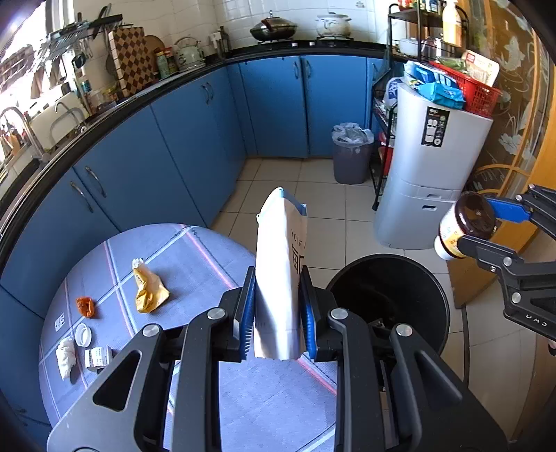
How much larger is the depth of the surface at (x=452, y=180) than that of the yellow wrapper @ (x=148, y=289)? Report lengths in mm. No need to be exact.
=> Just about 336mm.
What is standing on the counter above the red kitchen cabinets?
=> The cabinets are blue, not red, and there are pots on the counter above them.
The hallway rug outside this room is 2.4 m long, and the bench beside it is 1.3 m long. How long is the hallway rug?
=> The hallway rug is 2.4 m long.
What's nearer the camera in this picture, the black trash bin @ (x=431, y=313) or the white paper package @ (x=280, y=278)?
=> The white paper package sits closer.
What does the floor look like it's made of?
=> Ceramic tiles
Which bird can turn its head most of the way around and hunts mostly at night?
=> An owl
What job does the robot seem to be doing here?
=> Clearing rubbish off a table
